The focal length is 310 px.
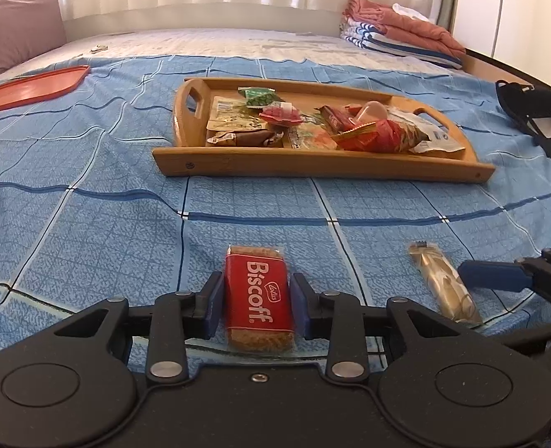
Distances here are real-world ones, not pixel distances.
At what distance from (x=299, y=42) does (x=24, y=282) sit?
1.237m

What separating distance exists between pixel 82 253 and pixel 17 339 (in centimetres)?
7.3

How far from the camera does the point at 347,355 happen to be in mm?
69

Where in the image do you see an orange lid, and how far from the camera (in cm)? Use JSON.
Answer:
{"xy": [16, 92], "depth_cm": 45.3}

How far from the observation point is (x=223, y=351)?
13.2 centimetres

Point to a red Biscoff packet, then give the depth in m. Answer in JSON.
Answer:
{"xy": [257, 300], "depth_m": 0.141}

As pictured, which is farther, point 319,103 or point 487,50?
point 487,50

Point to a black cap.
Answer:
(538, 121)

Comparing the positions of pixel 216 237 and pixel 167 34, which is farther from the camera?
pixel 167 34

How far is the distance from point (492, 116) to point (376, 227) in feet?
1.907

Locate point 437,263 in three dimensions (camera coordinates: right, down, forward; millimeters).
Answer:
(109, 28, 188)

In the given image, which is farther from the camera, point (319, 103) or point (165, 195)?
point (319, 103)

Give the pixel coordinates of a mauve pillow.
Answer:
[12,26]

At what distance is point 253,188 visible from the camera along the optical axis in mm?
254

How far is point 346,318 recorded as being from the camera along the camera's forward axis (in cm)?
8.8

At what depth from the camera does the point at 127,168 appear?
0.240 meters

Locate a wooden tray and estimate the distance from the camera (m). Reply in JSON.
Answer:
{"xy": [323, 169], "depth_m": 0.273}

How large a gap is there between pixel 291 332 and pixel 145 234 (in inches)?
4.60

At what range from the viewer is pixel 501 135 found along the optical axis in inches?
19.09

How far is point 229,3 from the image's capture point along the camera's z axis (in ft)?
4.156

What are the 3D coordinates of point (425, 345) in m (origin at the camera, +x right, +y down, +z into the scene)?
(0.038, 0.031, 0.068)

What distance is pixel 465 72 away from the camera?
123.7 centimetres
